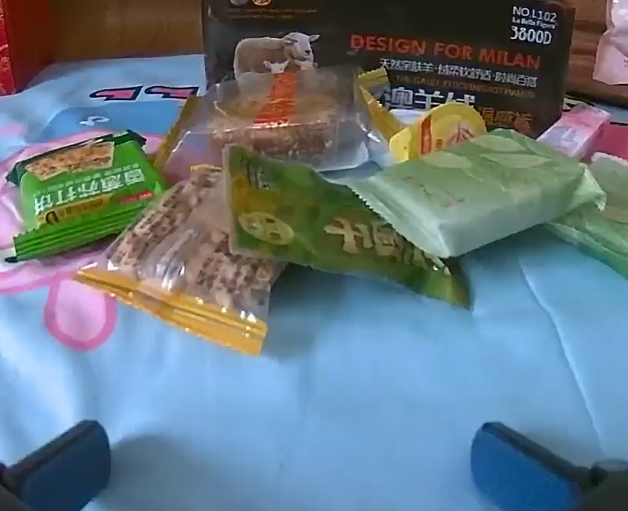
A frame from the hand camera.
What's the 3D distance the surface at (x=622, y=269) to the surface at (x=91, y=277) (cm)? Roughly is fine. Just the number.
19
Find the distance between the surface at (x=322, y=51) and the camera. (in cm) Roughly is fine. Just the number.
29
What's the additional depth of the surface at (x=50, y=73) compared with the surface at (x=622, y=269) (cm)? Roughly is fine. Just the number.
22
